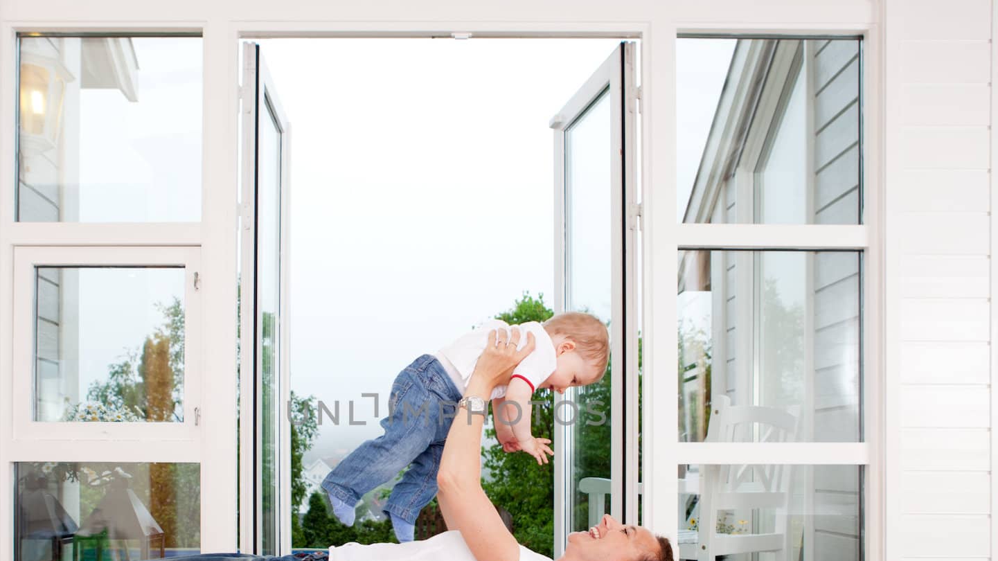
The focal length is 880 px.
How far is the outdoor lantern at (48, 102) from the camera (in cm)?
314.8
